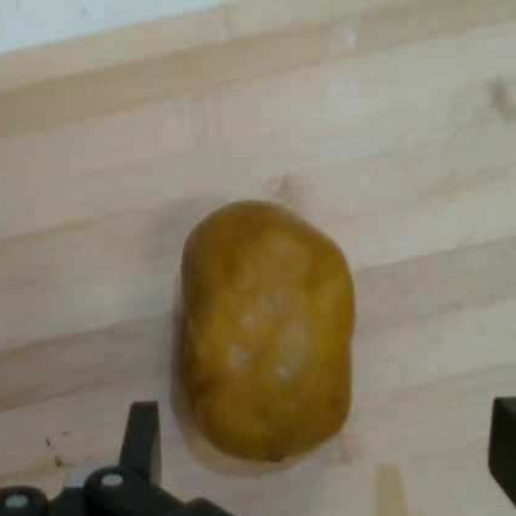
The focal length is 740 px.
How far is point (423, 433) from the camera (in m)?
0.272
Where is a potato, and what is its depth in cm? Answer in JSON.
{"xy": [265, 330], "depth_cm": 23.4}
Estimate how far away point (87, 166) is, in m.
0.316
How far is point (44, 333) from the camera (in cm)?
29.3
